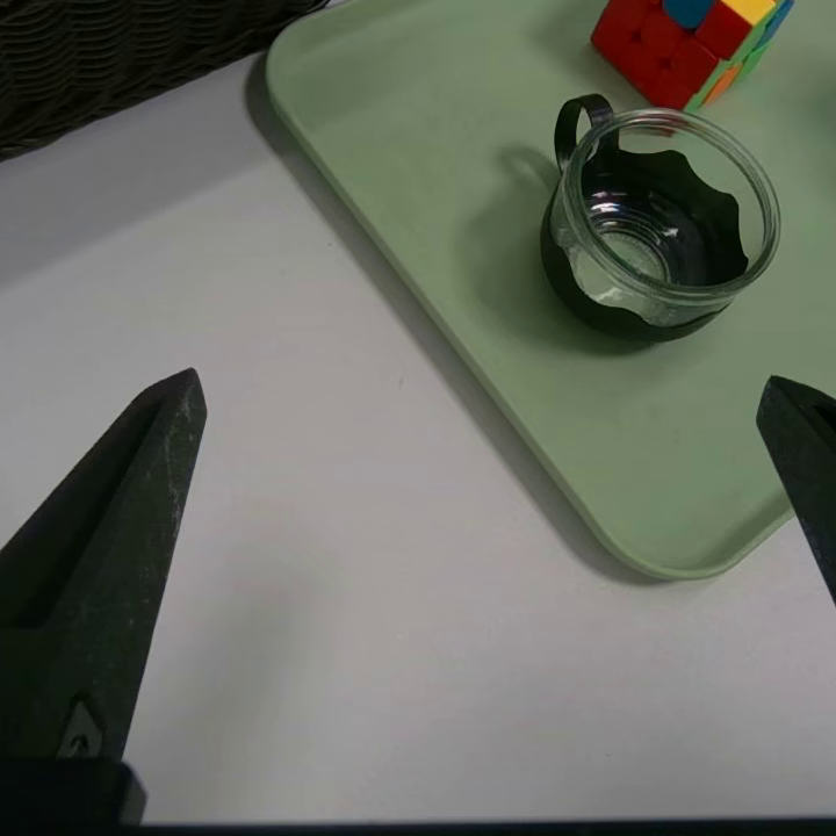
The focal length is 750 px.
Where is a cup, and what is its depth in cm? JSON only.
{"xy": [662, 213], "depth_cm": 28.5}
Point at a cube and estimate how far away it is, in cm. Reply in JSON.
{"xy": [683, 44], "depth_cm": 30.1}
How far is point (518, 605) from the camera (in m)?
0.247
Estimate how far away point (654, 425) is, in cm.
27.5
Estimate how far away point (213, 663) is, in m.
0.227
